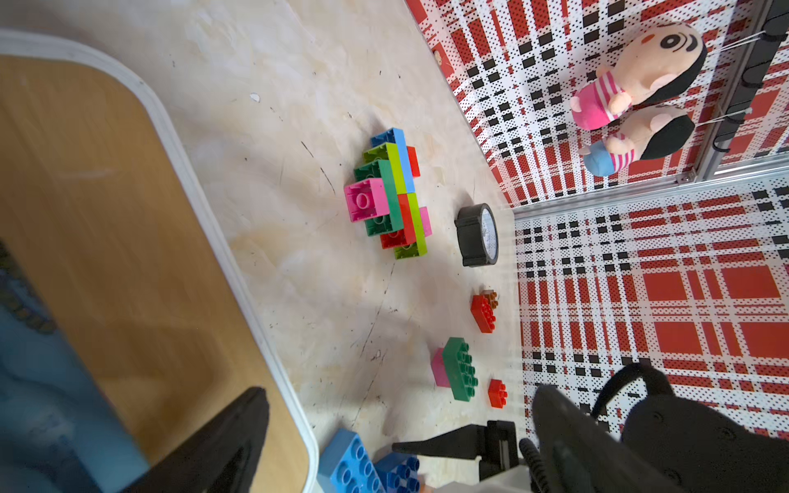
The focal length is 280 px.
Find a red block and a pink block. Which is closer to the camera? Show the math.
Red block: at (481, 305), depth ≈ 47.8 cm
Pink block: at (365, 194), depth ≈ 24.9 cm
Depths: 24.9 < 47.8
Closer: pink block
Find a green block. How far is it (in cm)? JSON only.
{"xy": [456, 355], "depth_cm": 32.7}
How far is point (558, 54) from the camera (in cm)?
52.7
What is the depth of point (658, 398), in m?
0.164
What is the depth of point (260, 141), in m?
0.193
